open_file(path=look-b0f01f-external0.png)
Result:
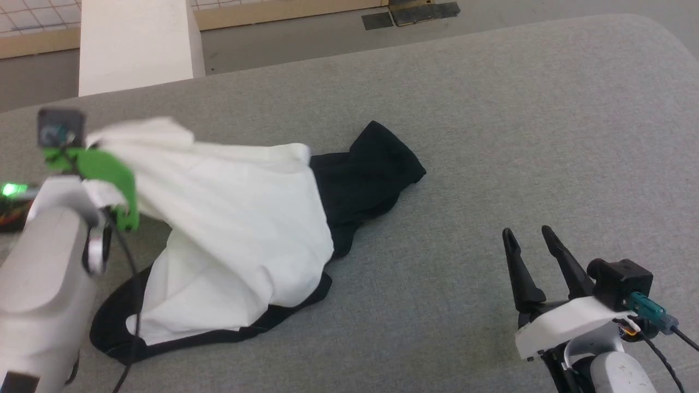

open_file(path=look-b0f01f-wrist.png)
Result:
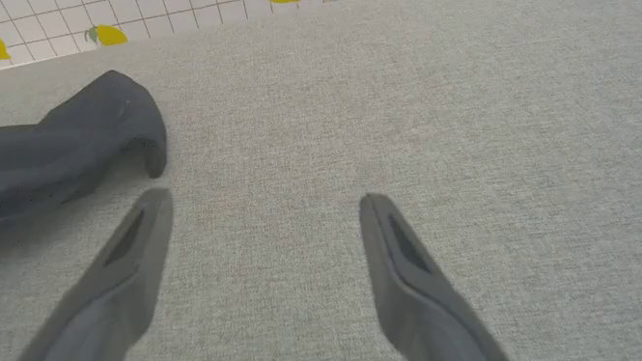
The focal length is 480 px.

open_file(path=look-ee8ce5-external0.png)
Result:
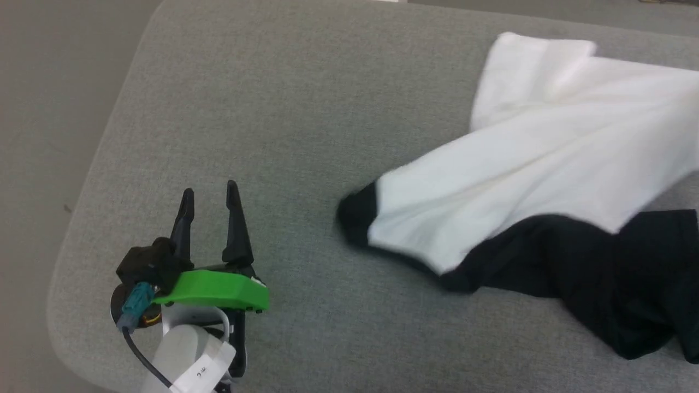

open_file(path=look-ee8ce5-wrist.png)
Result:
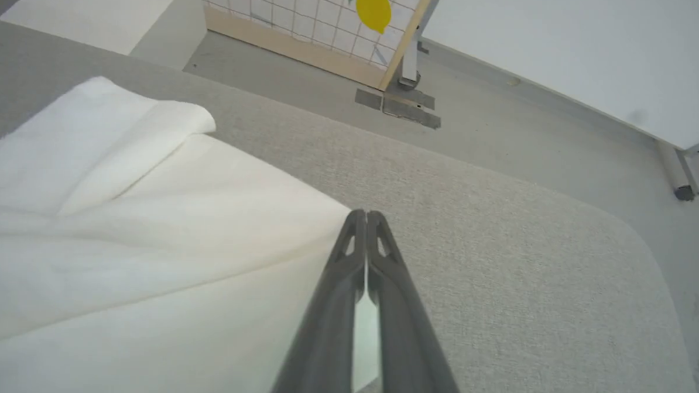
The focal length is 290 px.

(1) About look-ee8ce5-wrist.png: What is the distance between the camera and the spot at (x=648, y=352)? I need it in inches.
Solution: Approximately 10 in
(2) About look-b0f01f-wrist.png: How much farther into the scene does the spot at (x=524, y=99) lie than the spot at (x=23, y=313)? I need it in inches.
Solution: Approximately 3 in
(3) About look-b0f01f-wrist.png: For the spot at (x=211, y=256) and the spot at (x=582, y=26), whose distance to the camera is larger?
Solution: The spot at (x=582, y=26)
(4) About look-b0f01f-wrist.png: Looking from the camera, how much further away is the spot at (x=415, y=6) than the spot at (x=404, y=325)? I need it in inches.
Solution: Approximately 11 in
